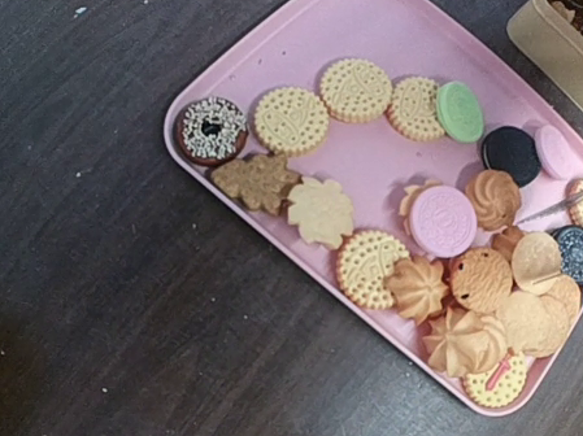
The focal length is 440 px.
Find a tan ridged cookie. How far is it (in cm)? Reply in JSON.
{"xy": [290, 117], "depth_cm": 26.2}
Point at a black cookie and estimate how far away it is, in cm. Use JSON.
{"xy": [509, 151], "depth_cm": 28.6}
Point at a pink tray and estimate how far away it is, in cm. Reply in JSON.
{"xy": [360, 11], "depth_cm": 29.0}
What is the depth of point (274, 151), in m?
0.262
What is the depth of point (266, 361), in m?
0.260
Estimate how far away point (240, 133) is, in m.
0.251
